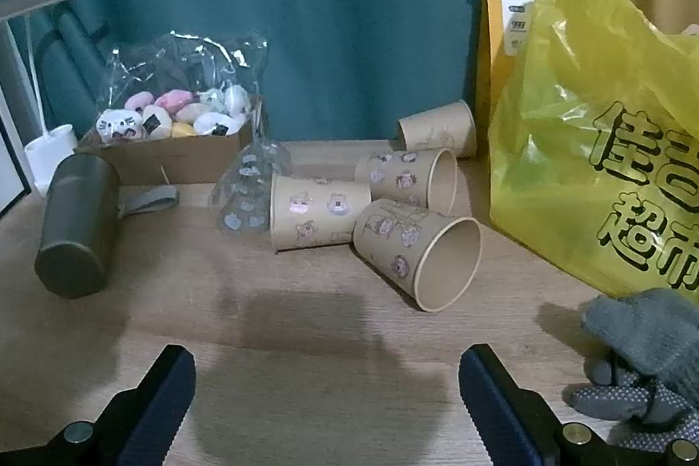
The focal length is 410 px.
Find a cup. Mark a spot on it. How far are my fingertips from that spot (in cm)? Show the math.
Where the fingertips would meet: pixel (330, 352), depth ~ 12.9 cm
Cup: pixel (420, 178), depth ~ 34.5 cm
Forward = object depth - fingertip depth = 34.5 - 12.9 = 21.6 cm
Right of the fingertips ~ 7.8 cm
Down from the fingertips ~ -8.8 cm
Total distance = sqrt(forward**2 + right**2 + down**2) = sqrt(21.6**2 + 7.8**2 + (-8.8)**2) = 24.6 cm
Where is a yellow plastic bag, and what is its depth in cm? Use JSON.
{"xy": [647, 157], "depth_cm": 24.6}
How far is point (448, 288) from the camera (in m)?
0.311
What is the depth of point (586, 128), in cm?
27.4
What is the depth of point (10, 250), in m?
0.425
